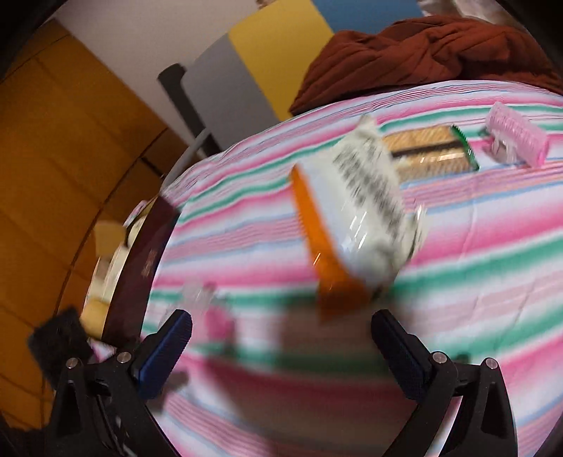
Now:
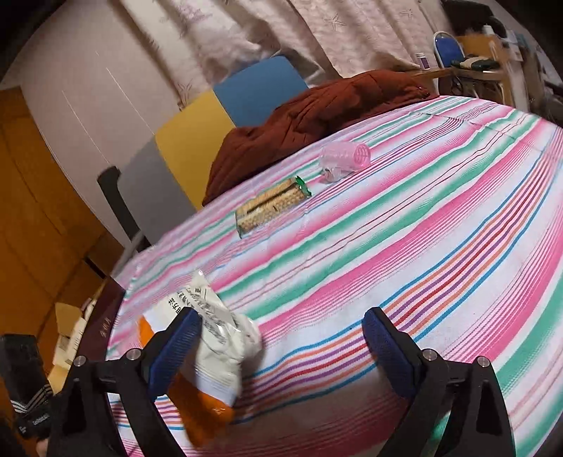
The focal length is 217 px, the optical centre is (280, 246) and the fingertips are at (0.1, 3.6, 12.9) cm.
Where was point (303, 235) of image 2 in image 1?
[472, 246]
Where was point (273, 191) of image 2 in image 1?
[423, 139]
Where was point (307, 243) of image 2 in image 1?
[477, 267]
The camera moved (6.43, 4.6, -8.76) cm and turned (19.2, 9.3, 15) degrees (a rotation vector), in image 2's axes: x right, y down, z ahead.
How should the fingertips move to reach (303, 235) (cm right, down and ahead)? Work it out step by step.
Same point in image 1: (472, 246)
Lens distortion: too large to triangulate
Depth ≈ 21.0 cm
Right of the camera = (x - centre x) × depth / focal length = (303 - 280) × 21.0 / 217 = 2.2 cm
Down from the camera = (y - centre y) × depth / focal length = (235 - 246) × 21.0 / 217 = -1.1 cm
From the fingertips = (right, down, depth) - fingertips = (2.2, -1.1, 21.0) - (0.1, 3.6, 12.9) = (2.1, -4.7, 8.1) cm
If I closed now, would that point be between the fingertips? no
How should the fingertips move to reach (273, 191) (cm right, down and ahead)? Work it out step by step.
Same point in image 1: (423, 139)
Lens distortion: too large to triangulate
Depth ≈ 28.4 cm
Right of the camera = (x - centre x) × depth / focal length = (273 - 280) × 28.4 / 217 = -0.9 cm
Down from the camera = (y - centre y) × depth / focal length = (191 - 246) × 28.4 / 217 = -7.2 cm
From the fingertips = (right, down, depth) - fingertips = (-0.9, -7.2, 28.4) - (0.1, 3.6, 12.9) = (-1.0, -10.8, 15.5) cm
If I closed now, would that point be between the fingertips? no
